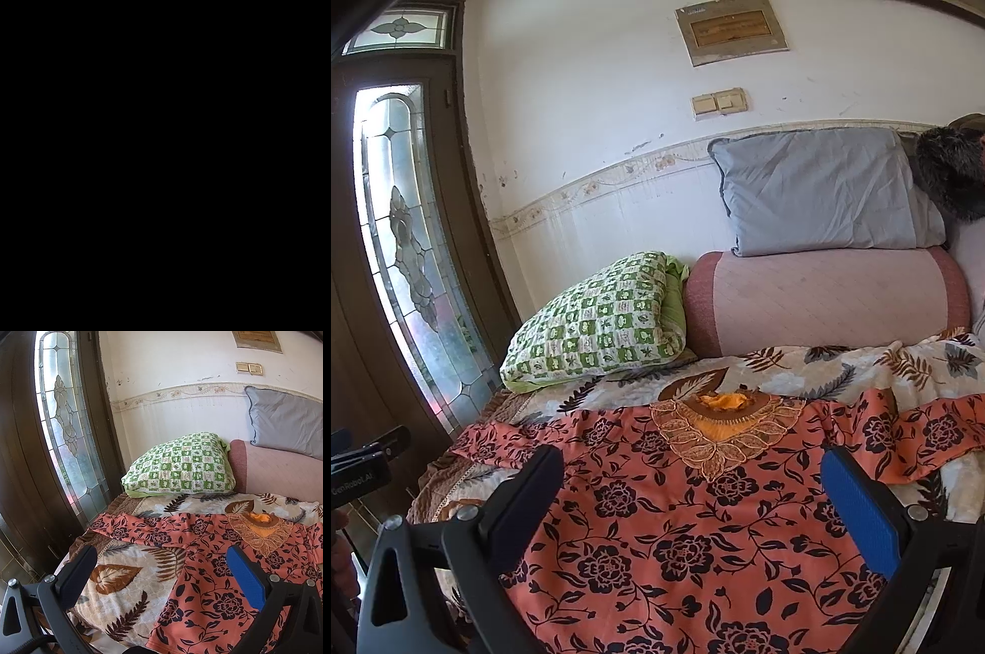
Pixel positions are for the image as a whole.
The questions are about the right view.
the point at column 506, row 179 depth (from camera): 46.6 inches
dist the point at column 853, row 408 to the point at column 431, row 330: 51.7 inches
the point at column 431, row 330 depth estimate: 37.4 inches
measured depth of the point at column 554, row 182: 44.0 inches
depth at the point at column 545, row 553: 12.4 inches
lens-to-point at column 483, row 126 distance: 42.7 inches
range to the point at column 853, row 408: 17.0 inches
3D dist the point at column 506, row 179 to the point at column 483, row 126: 13.7 inches
